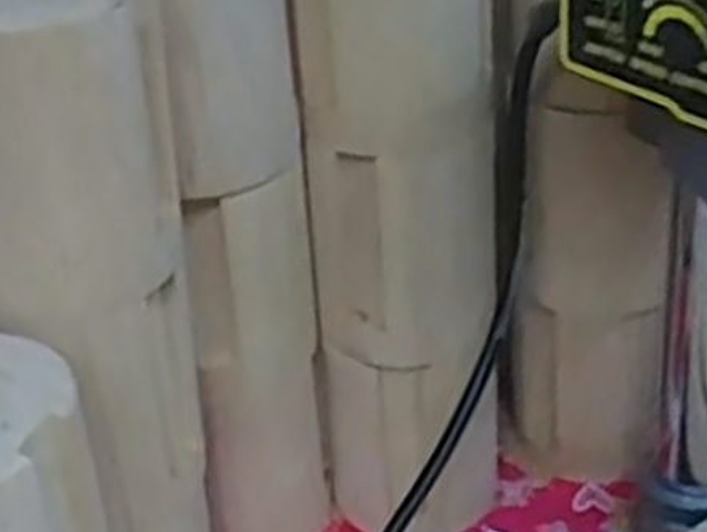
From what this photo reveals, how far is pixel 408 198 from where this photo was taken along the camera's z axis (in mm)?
468

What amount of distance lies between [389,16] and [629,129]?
10.9 centimetres

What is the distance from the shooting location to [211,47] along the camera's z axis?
411mm

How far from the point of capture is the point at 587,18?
1.197 feet

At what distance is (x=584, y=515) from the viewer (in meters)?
0.571

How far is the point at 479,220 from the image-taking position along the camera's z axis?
47.8 cm

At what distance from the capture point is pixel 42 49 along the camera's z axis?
0.337 m

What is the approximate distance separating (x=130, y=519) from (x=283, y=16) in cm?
18.8

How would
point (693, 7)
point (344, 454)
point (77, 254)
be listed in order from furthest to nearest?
point (344, 454)
point (77, 254)
point (693, 7)

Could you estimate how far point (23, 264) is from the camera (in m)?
0.373

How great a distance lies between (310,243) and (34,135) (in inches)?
6.58

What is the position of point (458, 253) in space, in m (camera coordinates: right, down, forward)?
(0.041, -0.005, 0.478)

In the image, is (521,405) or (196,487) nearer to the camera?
(196,487)

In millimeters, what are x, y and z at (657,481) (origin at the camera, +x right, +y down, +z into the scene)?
(132, 93, 536)

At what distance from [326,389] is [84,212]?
19.3 cm

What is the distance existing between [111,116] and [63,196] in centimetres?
2.8

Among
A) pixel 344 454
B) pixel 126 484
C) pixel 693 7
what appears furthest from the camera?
pixel 344 454

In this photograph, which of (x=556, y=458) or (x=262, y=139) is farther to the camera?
(x=556, y=458)

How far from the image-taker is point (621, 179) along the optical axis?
0.491 meters

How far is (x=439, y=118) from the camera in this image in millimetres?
454

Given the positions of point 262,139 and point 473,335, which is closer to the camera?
point 262,139

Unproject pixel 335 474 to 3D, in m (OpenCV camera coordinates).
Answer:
(-0.009, 0.097, 0.566)

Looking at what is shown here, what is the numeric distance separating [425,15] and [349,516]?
0.246 meters
